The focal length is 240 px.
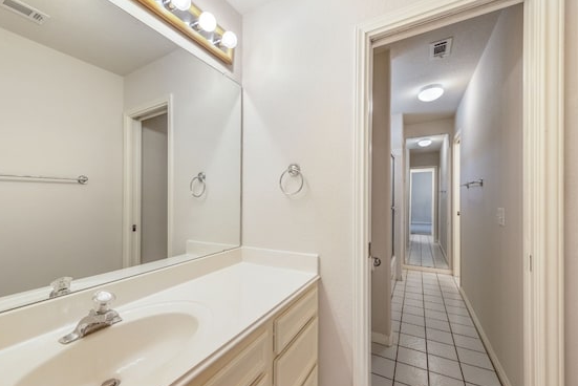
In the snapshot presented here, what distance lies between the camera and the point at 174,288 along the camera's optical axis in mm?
1110

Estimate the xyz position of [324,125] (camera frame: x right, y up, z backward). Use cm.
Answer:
(19, 35, -130)

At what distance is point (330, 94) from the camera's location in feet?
4.24

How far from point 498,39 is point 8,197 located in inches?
111

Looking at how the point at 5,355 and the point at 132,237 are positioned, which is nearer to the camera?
the point at 5,355

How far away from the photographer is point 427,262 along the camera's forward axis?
4.35m

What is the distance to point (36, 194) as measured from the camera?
2.72 feet

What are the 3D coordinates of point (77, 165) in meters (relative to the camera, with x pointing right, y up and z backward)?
(-0.79, 0.10, -0.92)

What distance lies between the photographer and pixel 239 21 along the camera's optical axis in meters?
1.61

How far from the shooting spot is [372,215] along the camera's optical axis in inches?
81.7

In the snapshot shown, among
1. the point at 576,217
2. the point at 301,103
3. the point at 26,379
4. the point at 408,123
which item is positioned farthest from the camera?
the point at 408,123

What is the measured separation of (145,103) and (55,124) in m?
0.36

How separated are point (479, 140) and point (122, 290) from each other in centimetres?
285

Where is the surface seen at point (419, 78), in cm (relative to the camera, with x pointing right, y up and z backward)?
(141, 123, -271)

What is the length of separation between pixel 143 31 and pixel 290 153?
33.9 inches

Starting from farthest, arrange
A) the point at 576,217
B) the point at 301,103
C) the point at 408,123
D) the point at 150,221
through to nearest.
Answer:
the point at 408,123 → the point at 301,103 → the point at 150,221 → the point at 576,217

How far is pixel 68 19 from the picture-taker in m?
0.90

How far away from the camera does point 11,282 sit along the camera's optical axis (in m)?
0.75

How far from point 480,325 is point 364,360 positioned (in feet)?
5.47

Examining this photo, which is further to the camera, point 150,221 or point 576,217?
point 150,221

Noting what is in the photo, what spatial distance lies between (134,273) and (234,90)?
1168 millimetres

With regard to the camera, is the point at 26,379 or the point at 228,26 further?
the point at 228,26

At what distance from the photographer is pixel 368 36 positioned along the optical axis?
121 cm
